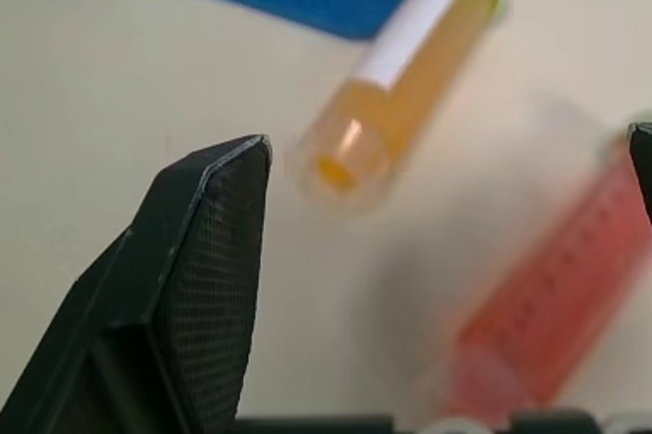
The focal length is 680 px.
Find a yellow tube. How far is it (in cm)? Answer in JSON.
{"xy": [354, 148], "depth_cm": 19.5}
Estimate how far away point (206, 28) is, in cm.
24.2
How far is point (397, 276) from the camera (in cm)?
18.4
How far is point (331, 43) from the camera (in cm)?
24.4
